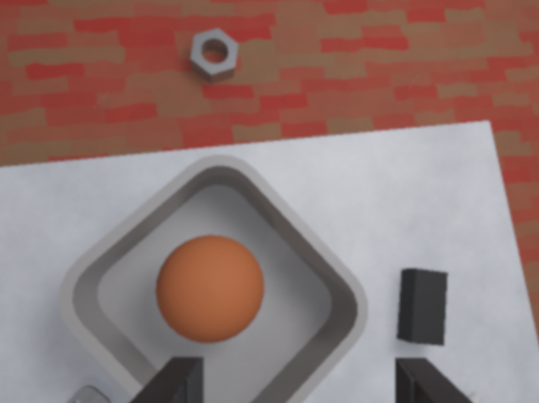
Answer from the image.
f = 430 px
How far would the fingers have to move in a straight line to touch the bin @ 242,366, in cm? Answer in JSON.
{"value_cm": 17.5}
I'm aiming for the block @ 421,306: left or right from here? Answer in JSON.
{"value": "right"}
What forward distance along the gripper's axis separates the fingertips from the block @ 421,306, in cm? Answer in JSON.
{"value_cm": 17.3}
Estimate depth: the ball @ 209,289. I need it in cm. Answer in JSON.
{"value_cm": 23.7}
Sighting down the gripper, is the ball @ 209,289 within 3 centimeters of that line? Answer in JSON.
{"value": false}
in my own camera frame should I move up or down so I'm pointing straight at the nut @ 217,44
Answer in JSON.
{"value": "up"}
